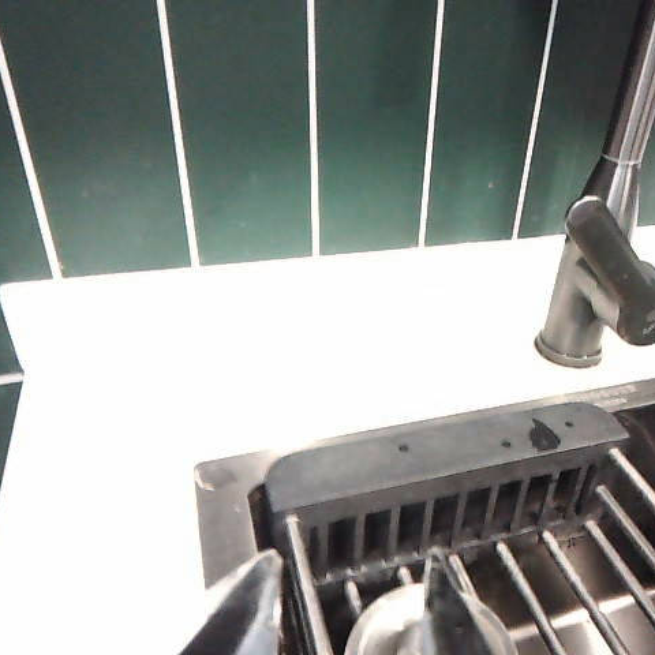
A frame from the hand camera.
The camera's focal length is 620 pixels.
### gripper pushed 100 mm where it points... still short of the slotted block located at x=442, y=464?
yes

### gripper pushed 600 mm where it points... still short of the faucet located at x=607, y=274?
no

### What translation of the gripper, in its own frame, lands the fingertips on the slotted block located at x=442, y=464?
right 2.4 cm, down 14.8 cm, forward 19.4 cm

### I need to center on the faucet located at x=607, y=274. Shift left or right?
right

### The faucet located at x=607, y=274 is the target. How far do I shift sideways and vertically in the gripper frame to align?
right 11.6 cm, down 6.3 cm

